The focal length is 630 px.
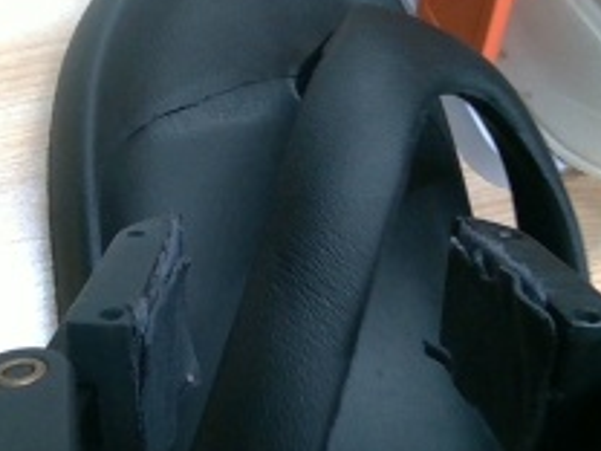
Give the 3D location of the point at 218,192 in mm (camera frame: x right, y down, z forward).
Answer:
(-23, -9, 171)

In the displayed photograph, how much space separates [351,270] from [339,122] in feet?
0.080

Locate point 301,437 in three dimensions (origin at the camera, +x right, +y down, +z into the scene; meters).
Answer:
(0.000, 0.030, 0.086)

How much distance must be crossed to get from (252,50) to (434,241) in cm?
7.9

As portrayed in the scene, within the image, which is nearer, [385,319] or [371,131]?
[371,131]

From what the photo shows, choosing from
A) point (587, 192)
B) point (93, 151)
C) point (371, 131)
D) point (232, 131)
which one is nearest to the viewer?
point (371, 131)

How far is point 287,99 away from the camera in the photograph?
0.188 m

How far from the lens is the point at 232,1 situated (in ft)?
0.612

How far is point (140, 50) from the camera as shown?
169mm

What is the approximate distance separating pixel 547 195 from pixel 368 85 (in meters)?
0.084

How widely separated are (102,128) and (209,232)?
3.8cm

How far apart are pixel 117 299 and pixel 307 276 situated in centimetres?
2.8

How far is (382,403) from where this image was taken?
17.0cm

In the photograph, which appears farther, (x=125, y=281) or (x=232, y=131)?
(x=232, y=131)

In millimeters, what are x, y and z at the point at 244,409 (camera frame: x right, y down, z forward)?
(-8, 26, 88)

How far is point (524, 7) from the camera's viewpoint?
0.662 ft

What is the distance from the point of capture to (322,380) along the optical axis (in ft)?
0.290

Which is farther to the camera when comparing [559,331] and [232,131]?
[232,131]

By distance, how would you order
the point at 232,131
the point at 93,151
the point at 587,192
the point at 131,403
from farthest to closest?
the point at 587,192 > the point at 232,131 > the point at 93,151 > the point at 131,403

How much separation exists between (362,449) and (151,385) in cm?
9.8

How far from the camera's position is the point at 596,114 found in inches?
7.90

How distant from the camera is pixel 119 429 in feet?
0.246

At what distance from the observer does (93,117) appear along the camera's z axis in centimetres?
15.4
